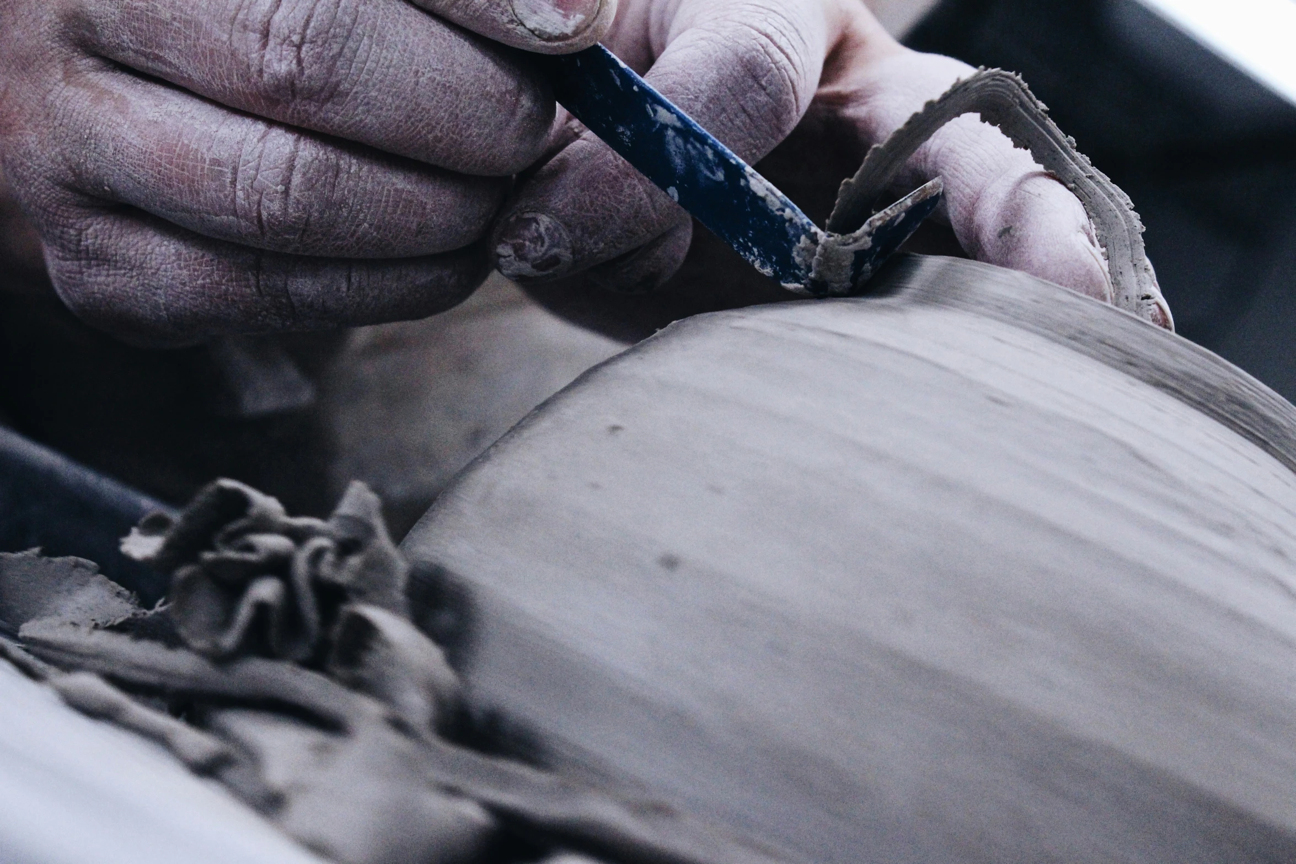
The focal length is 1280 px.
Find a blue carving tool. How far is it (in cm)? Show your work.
Pixel: (731, 182)
Edge pixels: (541, 61), (875, 267)
Apparent span = √((875 − 541)² + (267 − 61)²) = 392 px
Actual span ≈ 6.2 cm
Depth = focal length × actual span ÷ apparent span = 1280 × 6.2 ÷ 392 = 20.2 cm
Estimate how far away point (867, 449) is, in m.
0.159
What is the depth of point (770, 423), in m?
0.163
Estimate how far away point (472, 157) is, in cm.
22.8
